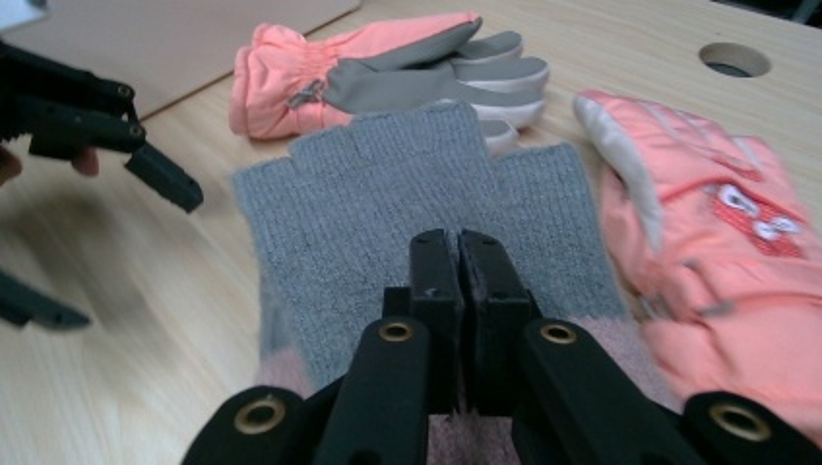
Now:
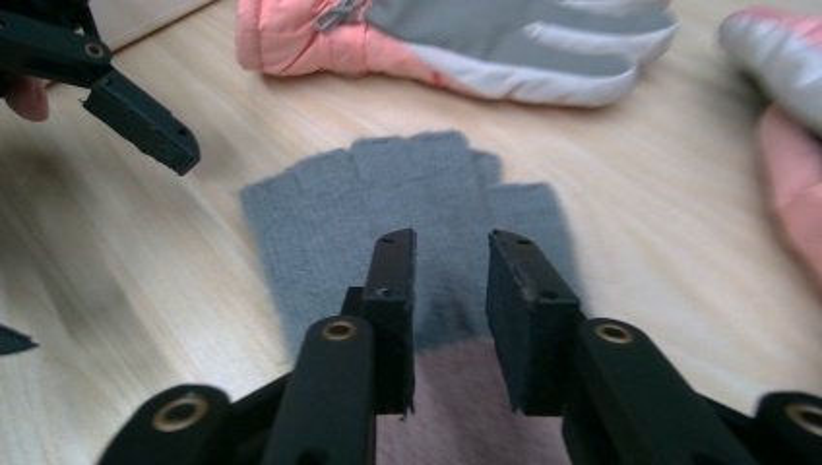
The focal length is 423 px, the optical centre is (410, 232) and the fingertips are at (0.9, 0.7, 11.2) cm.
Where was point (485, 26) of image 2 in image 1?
[408, 102]
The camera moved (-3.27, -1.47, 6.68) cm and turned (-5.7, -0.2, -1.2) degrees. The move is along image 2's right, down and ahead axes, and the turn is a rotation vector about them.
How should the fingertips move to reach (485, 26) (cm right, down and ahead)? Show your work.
Same point in image 1: (408, 102)
Lens distortion: small
With the camera's turn undone = (408, 102) rotated by (5.7, 0.2, 1.2) degrees = (413, 54)
Shift in x = 413 - 485 = -72 px
Pixels from centre = 413 - 410 = 3 px
Depth = (focal length * move right - pixels from centre * move ahead) / shift = (423 * (-3.27) - 3 * 6.68) / (-72) = (-1383.21 - 20.04) / (-72) = -1403.25 / (-72) = 19.5 cm
Right of the camera = (x - centre x) * depth / focal length = (485 - 410) * 19.5 / 423 = 3.5 cm
Down from the camera = (y - centre y) * depth / focal length = (26 - 232) * 19.5 / 423 = -9.5 cm
From the fingertips = (right, down, depth) - fingertips = (3.5, -9.5, 19.5) - (0.9, 0.7, 11.2) = (2.6, -10.2, 8.3) cm
Between the fingers? no
